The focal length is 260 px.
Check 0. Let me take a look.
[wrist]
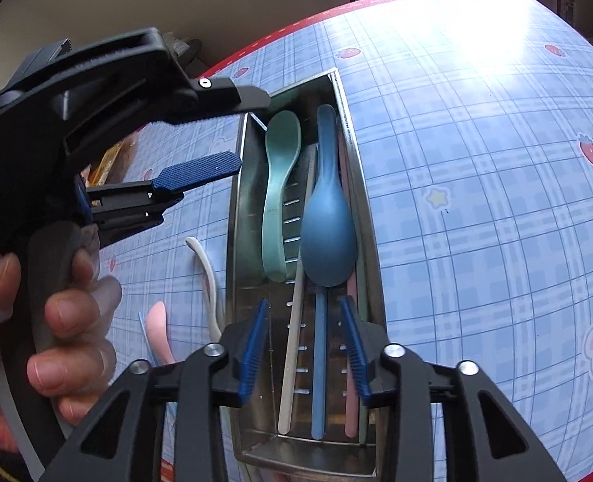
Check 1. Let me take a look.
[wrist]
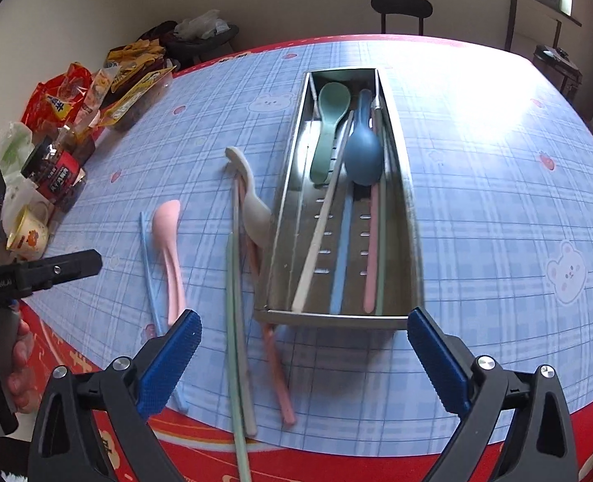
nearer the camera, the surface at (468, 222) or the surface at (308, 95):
The surface at (468, 222)
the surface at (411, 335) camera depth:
10.1 cm
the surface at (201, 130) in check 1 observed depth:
31.9 cm
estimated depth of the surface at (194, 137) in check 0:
32.1 cm
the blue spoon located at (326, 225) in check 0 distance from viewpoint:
15.5 cm
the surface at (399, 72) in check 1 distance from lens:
29.4 cm
